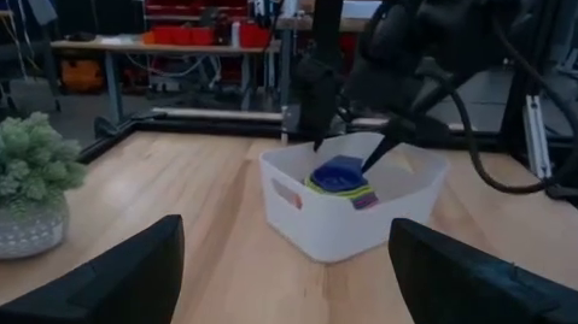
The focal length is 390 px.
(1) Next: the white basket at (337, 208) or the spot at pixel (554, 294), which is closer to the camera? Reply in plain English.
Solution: Between the white basket at (337, 208) and the spot at pixel (554, 294), the one more in the foreground is the spot at pixel (554, 294).
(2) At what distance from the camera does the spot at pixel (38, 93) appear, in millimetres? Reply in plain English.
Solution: The spot at pixel (38, 93) has a depth from the camera of 4082 mm.
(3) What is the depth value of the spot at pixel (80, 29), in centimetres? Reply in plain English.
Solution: In camera coordinates, the spot at pixel (80, 29) has a depth of 403.9 cm.
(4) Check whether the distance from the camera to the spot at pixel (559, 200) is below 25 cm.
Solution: no
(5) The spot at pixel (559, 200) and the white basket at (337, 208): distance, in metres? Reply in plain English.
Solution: distance from the spot at pixel (559, 200) to the white basket at (337, 208) is roughly 0.392 m
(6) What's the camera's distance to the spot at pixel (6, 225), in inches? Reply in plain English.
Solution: The spot at pixel (6, 225) lies at roughly 13.8 in from the camera.
